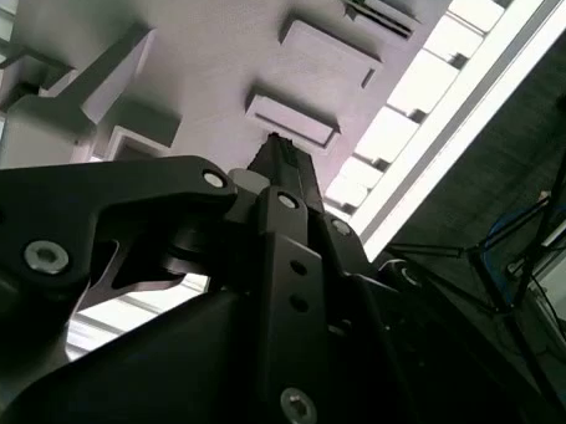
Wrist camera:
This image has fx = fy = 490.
1. camera to the point at (151, 357) distance pls
[meters]
0.069 m.
2. Range to the point at (127, 101)? [meters]
0.293 m.
3. How far does the camera sit from the point at (321, 353)? [meters]
0.077 m.
4. Which is further into the scene, the point at (535, 193) or the point at (554, 239)?
The point at (535, 193).
